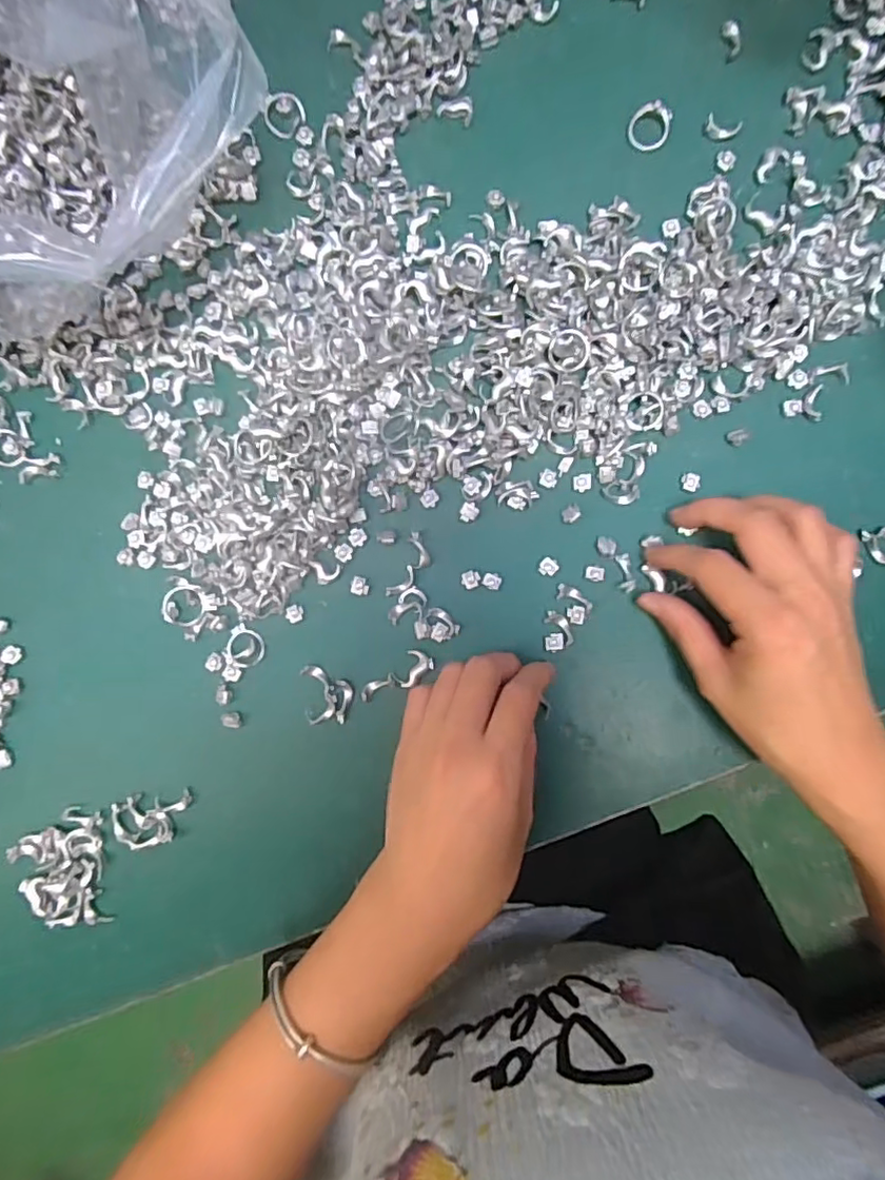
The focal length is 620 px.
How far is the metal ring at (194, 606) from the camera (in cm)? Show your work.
Edge pixels: (161, 606), (218, 606)
True span ≈ 3.0 cm
Apparent span = 218 − 161 = 57 px
Distance = focal length × true span / apparent span = 620 × 3.0 / 57 = 32.6 cm
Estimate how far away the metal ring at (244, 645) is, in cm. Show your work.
Edge pixels: (244, 623), (244, 666)
True span ≈ 2.3 cm
Apparent span = 666 − 623 = 43 px
Distance = focal length × true span / apparent span = 620 × 2.3 / 43 = 33.2 cm
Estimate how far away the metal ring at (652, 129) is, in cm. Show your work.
Edge pixels: (650, 101), (650, 153)
True span ≈ 2.8 cm
Apparent span = 153 − 101 = 52 px
Distance = focal length × true span / apparent span = 620 × 2.8 / 52 = 33.4 cm
